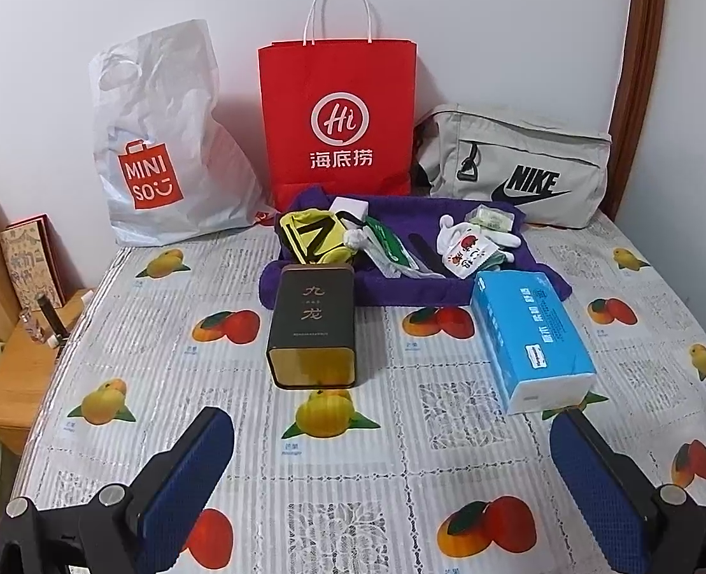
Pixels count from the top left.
The surface at column 431, row 277 sits 0.449 m from the camera.
The z-distance from the camera to the surface at column 114, row 265 is 0.544 m.
Comparing the surface at column 614, row 464 and the surface at column 405, row 186, the smaller distance from the camera belongs to the surface at column 614, row 464.
From where the picture was taken, the surface at column 342, row 116 is about 0.543 m away.
The depth of the surface at column 512, row 123 is 0.551 m.
Straight-line distance, the surface at column 122, row 227 to the surface at column 405, row 186: 0.474 m.
Looking through the camera, the surface at column 122, row 227 is about 0.557 m away.
